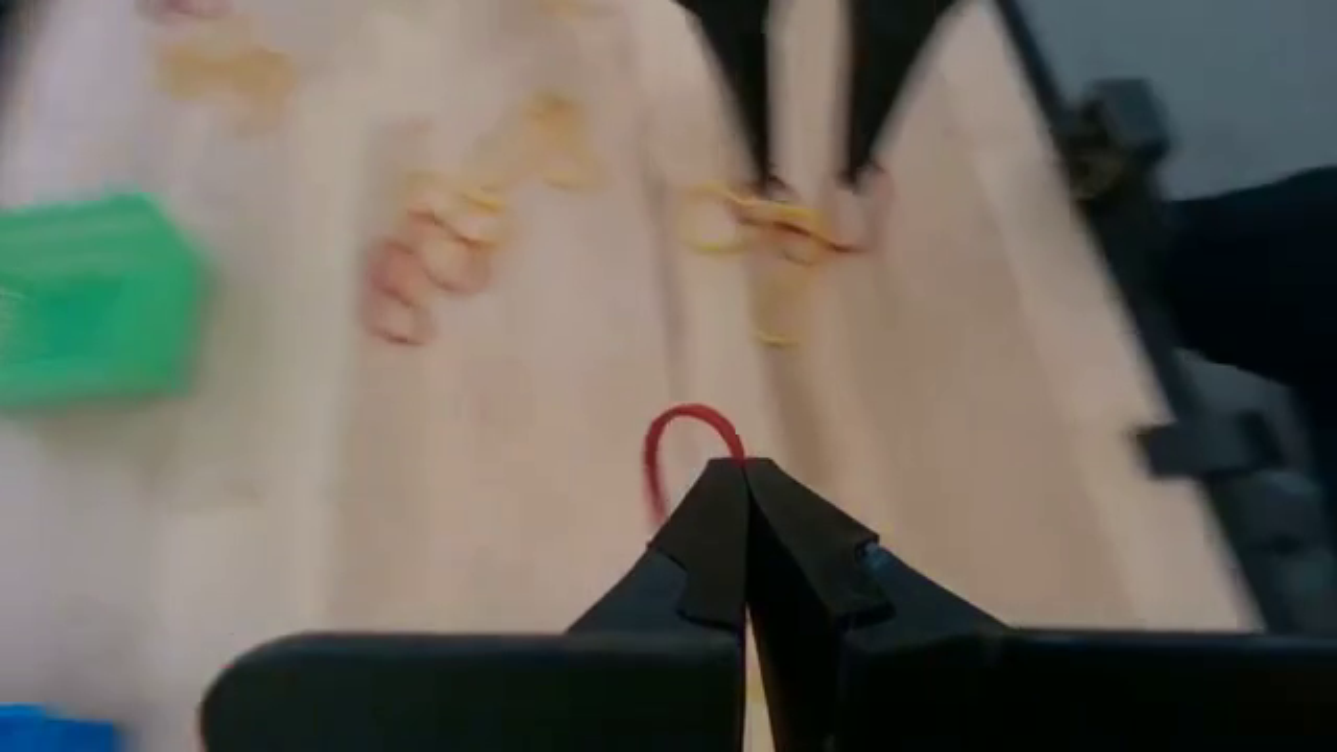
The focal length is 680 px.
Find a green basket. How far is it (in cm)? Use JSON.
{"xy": [99, 260], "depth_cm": 41.2}
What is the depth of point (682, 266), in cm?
38.4
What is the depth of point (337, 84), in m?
0.47
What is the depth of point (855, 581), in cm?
6.6
